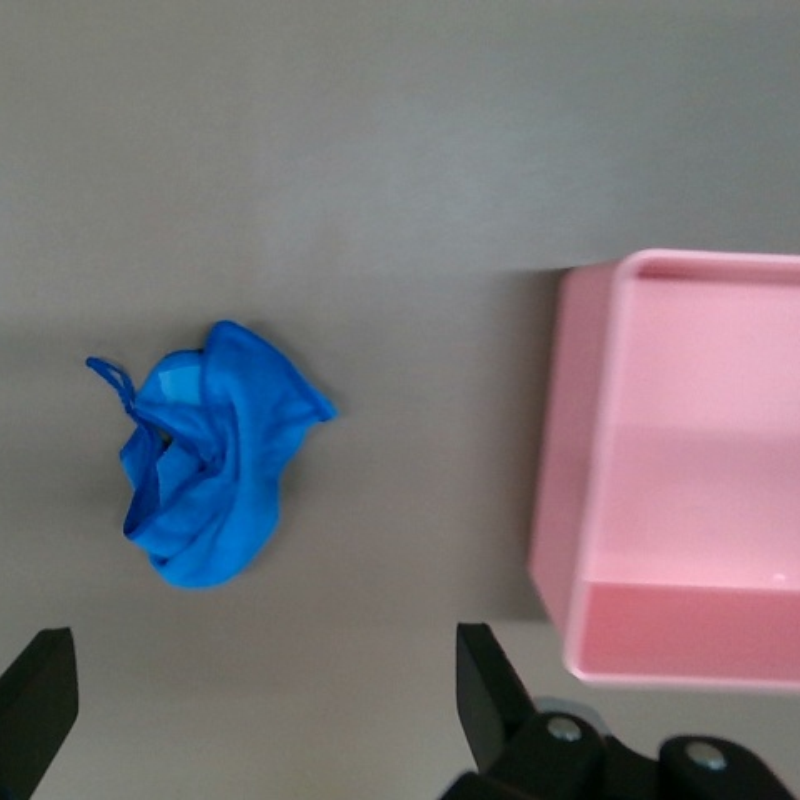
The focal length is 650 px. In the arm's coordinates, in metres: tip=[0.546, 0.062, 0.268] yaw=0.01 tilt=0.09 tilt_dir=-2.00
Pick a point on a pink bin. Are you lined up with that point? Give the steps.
Pink bin: at (684, 549)
Where the gripper would land: (303, 417)
Offset right in the picture ≈ 0.261 m
Offset up in the picture ≈ -0.099 m
Picture right, in the arm's axes = (cos(yaw), sin(yaw)) = (cos(0.01), sin(0.01)) = (1.000, 0.010)
Picture up, in the arm's axes = (-sin(yaw), cos(yaw)) = (-0.010, 1.000)
Move = offset right × picture right + offset up × picture up = 0.261 × (1.000, 0.010) + (-0.099) × (-0.010, 1.000) = (0.262, -0.096) m
Target = tip + move = (0.546, 0.062) + (0.262, -0.096) = (0.808, -0.034) m
Length of the move = √(0.262² + (-0.096)²) = 0.279 m
Lined up (within 0.02 m)? 0.279 ≥ 0.02, so no
